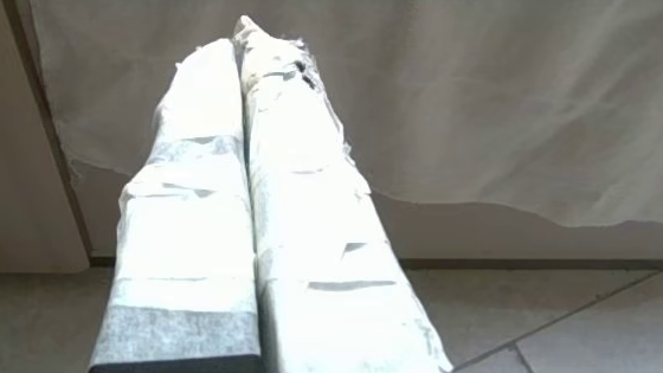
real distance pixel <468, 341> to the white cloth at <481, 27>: 15.9 inches
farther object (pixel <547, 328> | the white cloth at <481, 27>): pixel <547, 328>
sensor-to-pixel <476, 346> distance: 28.5 inches
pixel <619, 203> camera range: 22.1 inches
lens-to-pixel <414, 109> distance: 17.4 inches
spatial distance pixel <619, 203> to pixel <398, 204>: 5.7 inches
